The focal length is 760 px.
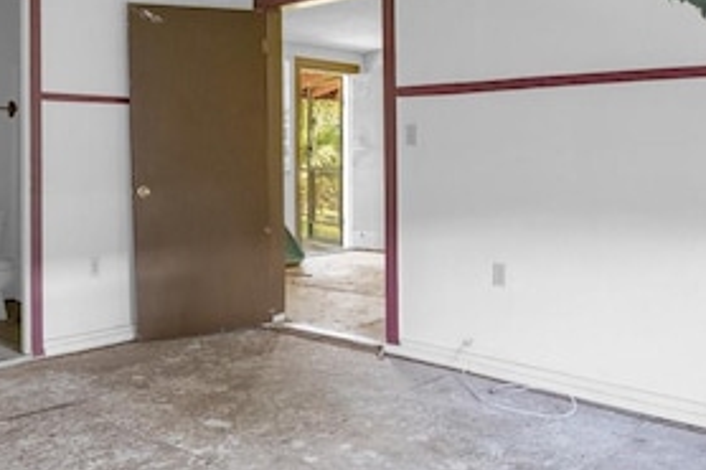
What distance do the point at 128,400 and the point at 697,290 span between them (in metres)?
2.51

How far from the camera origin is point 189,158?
15.0 feet

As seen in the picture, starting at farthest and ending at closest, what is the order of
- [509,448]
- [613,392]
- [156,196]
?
[156,196] > [613,392] > [509,448]

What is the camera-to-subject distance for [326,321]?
5.18 m

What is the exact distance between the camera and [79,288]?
13.9ft

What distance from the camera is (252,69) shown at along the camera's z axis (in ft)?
15.7

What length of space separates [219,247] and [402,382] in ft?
4.93

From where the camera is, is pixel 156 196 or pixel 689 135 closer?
pixel 689 135

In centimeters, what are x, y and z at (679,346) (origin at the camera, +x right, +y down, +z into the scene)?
(135, 46, 355)

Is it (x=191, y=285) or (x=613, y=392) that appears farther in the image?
(x=191, y=285)

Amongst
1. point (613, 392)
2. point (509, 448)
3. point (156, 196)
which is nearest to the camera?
point (509, 448)

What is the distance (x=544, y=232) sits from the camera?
387 centimetres

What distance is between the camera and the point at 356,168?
8923 mm

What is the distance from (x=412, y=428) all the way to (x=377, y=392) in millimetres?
461

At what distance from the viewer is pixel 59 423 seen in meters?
3.11

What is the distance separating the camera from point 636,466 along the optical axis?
3.06 meters

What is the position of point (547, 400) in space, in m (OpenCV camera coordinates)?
(0.86, 0.75, 3.78)

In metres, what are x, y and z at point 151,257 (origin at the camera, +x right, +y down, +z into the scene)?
(-1.23, 0.14, 4.47)

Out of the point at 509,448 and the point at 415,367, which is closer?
the point at 509,448

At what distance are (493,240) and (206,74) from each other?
199 cm

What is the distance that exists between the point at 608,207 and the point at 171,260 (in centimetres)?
243

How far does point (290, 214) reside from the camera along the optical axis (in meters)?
8.35

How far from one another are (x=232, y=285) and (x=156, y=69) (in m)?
1.45
